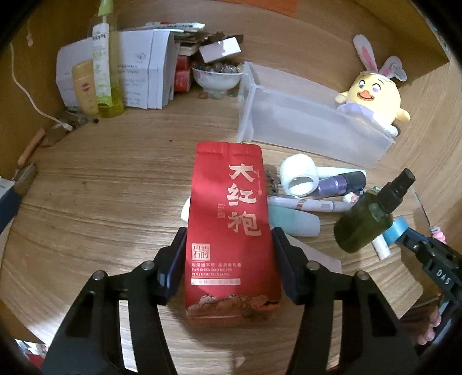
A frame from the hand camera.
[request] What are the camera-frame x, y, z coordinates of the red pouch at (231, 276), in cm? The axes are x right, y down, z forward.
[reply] (0.1, 5.0, 8.9)
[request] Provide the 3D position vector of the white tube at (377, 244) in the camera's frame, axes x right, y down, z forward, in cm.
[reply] (16.5, 6.5, 14.0)
